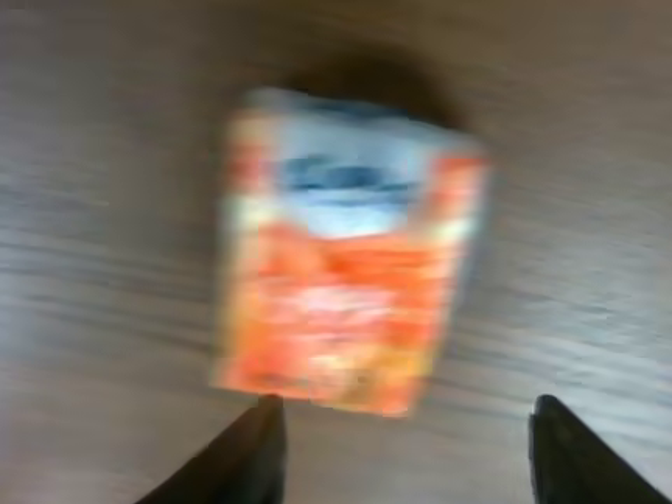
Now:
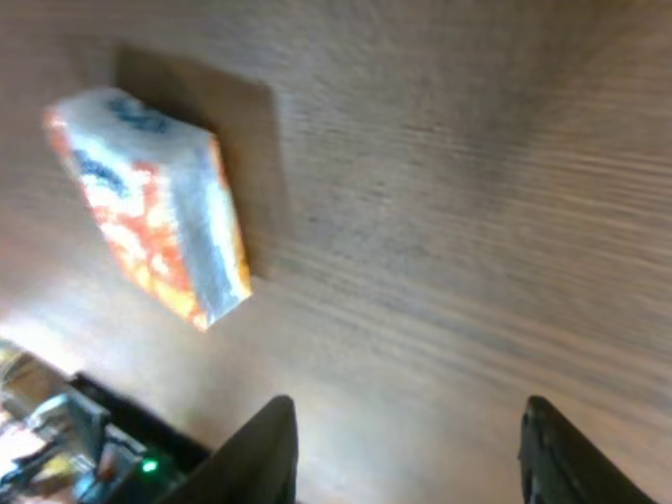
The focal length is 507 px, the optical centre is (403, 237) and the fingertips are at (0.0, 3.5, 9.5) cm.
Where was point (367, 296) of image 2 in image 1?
[599, 385]
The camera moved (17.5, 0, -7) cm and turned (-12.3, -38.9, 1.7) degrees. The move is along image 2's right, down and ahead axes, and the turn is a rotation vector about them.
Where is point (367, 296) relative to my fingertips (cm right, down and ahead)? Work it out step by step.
Same point in image 1: (599, 385)
Lens distortion: small
With the camera's turn undone = (599, 385) rotated by (12.3, 38.9, -1.7) degrees = (1248, 322)
Parallax in x = 1248 - 367 = 881 px
Pixels from centre = 1248 - 403 = 845 px
Depth = (focal length * move right - pixels from centre * move ahead) / parallax = (507 * 17.5 - 845 * (-7)) / 881 = (8872.5 - (-5915)) / 881 = 14787.5 / 881 = 16.8 cm
Right of the camera = (x - centre x) * depth / focal length = (367 - 403) * 16.8 / 507 = -1.2 cm
Down from the camera = (y - centre y) * depth / focal length = (296 - 237) * 16.8 / 507 = 2.0 cm
From the fingertips = (right, down, depth) - fingertips = (-1.2, 2.0, 16.8) - (0.0, 3.5, 9.5) = (-1.2, -1.5, 7.3) cm
Would closing now pinch that exact spot? no
